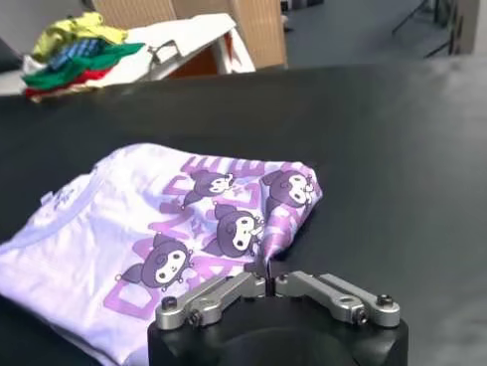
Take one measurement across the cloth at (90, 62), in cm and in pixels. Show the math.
Physical span ≈ 32.4 cm
Edges: (28, 86), (142, 43)
Apparent span = √((142 - 28)² + (86 - 43)²) = 122 px
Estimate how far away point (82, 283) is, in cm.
23.5
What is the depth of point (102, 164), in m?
0.33
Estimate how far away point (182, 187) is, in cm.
29.1
